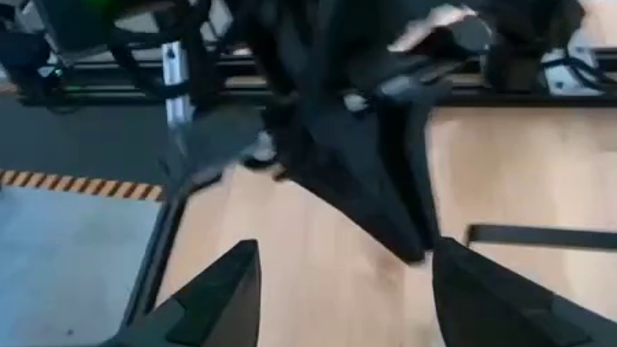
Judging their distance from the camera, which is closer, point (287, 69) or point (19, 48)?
point (287, 69)

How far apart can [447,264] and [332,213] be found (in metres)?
0.364

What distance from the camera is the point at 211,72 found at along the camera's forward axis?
1.758 feet

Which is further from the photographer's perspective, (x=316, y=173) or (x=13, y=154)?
(x=13, y=154)

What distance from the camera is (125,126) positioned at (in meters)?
1.659

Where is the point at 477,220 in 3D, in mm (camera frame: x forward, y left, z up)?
(431, -163, -45)

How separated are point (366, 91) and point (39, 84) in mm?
558

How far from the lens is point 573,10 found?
0.414 meters

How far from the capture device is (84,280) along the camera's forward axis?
1327 millimetres

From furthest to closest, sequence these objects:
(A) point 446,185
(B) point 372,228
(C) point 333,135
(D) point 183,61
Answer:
(D) point 183,61, (A) point 446,185, (B) point 372,228, (C) point 333,135

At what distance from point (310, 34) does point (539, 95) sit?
1.282ft

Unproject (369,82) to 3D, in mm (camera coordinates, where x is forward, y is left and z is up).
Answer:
(191, -26, 38)

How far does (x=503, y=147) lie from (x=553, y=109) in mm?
77

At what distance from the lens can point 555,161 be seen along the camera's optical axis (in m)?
0.456

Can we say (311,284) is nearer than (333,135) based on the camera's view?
No

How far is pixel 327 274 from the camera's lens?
41.9cm

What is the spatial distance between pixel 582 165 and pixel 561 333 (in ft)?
1.494

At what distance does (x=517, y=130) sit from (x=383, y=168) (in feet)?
1.133

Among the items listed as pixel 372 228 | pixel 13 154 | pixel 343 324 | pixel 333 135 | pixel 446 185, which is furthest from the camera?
pixel 13 154

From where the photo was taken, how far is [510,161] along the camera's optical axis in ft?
1.518

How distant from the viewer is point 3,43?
20.19 inches

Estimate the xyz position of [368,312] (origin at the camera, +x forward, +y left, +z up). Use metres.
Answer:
(0.394, -0.053, -0.124)

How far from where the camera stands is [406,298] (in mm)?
396
